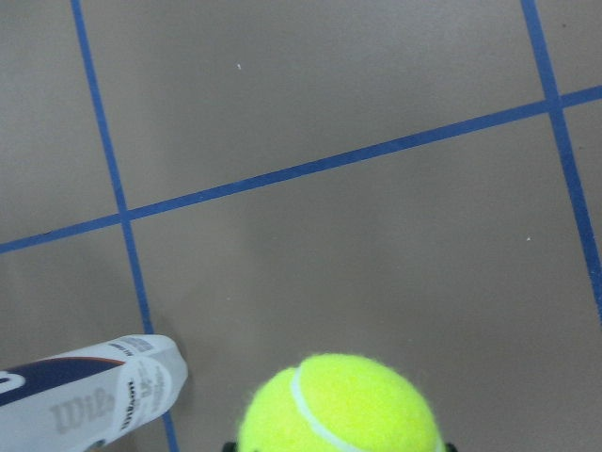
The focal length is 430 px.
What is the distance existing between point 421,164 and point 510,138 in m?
0.07

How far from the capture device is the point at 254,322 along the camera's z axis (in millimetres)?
403

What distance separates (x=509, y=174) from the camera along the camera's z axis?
0.34m

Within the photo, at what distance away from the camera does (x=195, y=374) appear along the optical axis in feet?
1.38

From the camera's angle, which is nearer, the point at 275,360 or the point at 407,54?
the point at 407,54

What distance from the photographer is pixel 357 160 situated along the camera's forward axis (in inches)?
14.67

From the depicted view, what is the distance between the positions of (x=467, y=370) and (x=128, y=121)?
389 mm

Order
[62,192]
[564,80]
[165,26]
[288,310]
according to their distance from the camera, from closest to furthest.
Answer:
[564,80] < [288,310] < [165,26] < [62,192]

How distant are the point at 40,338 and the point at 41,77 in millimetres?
279

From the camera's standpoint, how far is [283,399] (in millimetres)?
129

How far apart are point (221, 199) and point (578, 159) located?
0.30 m

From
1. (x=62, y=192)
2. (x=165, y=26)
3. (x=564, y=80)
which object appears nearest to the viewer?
(x=564, y=80)

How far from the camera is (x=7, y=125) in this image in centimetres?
47.1

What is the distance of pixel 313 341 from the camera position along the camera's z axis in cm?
38.8

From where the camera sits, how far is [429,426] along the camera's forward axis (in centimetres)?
10.7

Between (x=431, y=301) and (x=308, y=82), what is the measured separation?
0.22 metres

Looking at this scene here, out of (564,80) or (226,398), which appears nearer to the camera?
(564,80)

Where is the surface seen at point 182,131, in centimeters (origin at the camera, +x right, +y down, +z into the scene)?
(-11.5, -8.9, 41.8)

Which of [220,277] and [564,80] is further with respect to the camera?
[220,277]

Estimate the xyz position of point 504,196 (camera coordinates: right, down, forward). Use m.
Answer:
(0.160, -0.022, 0.341)

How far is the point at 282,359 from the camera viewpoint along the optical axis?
0.40 m

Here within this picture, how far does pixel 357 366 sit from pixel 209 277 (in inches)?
12.25

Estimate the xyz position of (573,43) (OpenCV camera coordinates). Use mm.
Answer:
(204, -135, 324)
